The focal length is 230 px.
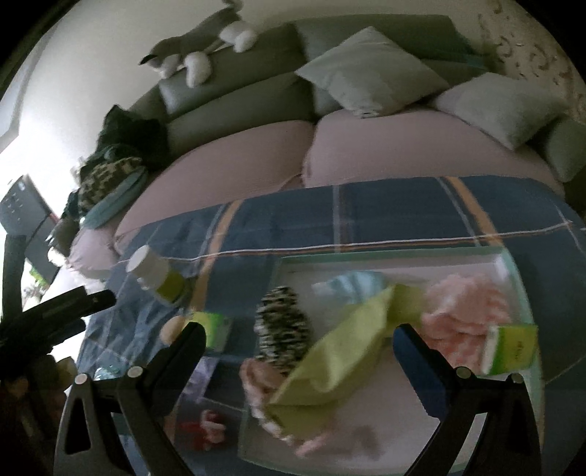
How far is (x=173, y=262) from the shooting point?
38.1 cm

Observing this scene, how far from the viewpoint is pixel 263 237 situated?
0.345 meters

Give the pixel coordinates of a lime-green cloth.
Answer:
(340, 362)

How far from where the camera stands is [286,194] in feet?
1.338

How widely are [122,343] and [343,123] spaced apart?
79.3 centimetres

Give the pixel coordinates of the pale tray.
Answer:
[513, 271]

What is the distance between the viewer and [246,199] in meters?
0.450

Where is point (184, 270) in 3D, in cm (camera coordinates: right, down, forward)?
(-19.8, 2.2, 35.9)

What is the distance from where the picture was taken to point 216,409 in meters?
0.200

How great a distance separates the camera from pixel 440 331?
0.555ft

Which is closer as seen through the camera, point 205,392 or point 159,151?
point 205,392

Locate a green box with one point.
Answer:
[513,347]

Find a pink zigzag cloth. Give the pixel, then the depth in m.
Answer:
[465,311], 0.157 m

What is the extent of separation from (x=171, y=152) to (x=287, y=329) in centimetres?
114.2

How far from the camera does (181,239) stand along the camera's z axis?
42.4 centimetres

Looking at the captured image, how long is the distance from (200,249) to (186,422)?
0.286 meters

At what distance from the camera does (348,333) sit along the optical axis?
0.598 ft

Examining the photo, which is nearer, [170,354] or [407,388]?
[170,354]

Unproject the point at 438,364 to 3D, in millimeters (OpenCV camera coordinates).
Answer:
(54, 41, 67)

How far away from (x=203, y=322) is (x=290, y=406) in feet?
0.516

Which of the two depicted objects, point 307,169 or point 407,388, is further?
point 307,169
